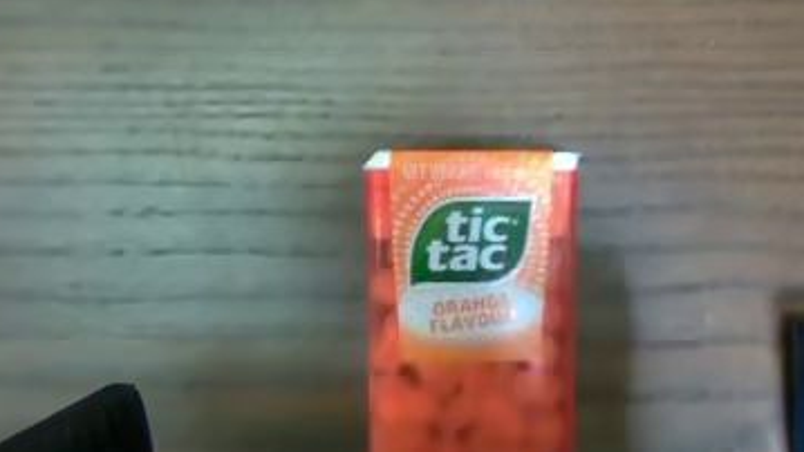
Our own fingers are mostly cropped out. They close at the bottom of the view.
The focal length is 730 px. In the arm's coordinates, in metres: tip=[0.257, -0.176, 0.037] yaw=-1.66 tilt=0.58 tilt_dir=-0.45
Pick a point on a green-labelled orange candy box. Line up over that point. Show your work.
Green-labelled orange candy box: at (471, 330)
Spot straight below the gripper: (442, 395)
Gap right in the picture ~ 0.004 m
Gap up in the picture ~ 0.011 m
Picture right, in the arm's axes = (cos(yaw), sin(yaw)) = (cos(-1.66), sin(-1.66)) = (-0.089, -0.996)
Picture up, in the arm's axes = (-sin(yaw), cos(yaw)) = (0.996, -0.089)
Move = gap right * picture right + gap up * picture up = 0.004 * (-0.089, -0.996) + 0.011 * (0.996, -0.089) = (0.011, -0.005) m
Goal = tip + move = (0.257, -0.176) + (0.011, -0.005) = (0.268, -0.181) m
Distance to move = sqrt(0.011**2 + (-0.005)**2) = 0.012 m
Lined up to begin with (within 0.02 m)? 0.012 < 0.02, so yes
